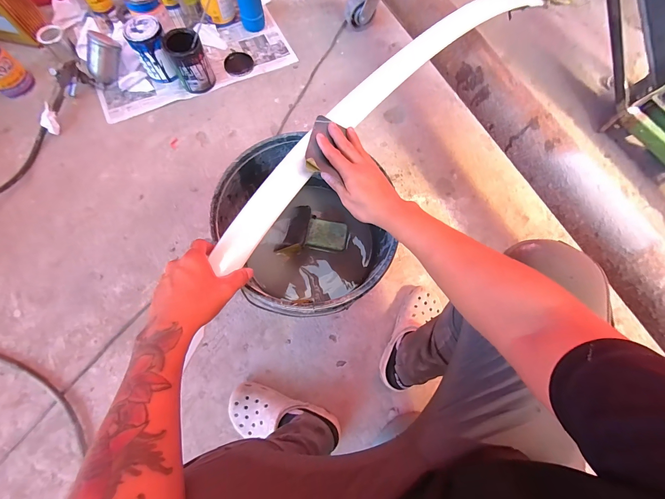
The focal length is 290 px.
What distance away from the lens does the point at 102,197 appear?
808 mm

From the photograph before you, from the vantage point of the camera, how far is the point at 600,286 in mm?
343

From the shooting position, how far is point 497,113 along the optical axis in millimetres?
661

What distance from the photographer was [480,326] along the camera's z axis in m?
0.317

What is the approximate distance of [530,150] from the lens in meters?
0.633

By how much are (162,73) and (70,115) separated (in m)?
0.301

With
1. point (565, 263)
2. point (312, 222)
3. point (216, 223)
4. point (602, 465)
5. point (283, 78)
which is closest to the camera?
point (602, 465)

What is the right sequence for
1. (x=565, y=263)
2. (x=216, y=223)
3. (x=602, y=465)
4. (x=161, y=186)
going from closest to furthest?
(x=602, y=465) → (x=565, y=263) → (x=216, y=223) → (x=161, y=186)

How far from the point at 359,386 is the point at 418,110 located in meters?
0.832

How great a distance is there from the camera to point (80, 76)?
879mm

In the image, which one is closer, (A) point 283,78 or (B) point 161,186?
(B) point 161,186

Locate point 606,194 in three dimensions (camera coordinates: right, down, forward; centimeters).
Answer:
(53.7, -10.7, 56.5)

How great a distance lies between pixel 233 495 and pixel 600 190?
30.56 inches

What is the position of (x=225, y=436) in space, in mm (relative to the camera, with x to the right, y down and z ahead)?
(-234, 410, 632)

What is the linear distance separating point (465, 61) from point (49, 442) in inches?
49.81

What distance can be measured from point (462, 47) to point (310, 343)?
799mm

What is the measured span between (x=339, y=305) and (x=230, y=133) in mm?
702

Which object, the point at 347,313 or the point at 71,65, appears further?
the point at 71,65

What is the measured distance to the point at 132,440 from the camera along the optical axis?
0.231m

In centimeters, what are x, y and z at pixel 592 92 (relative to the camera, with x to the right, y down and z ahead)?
(87.5, -52.8, 97.1)

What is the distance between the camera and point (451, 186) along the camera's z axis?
0.850m

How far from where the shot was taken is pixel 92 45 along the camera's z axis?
31.84 inches

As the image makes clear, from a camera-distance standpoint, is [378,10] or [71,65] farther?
[378,10]
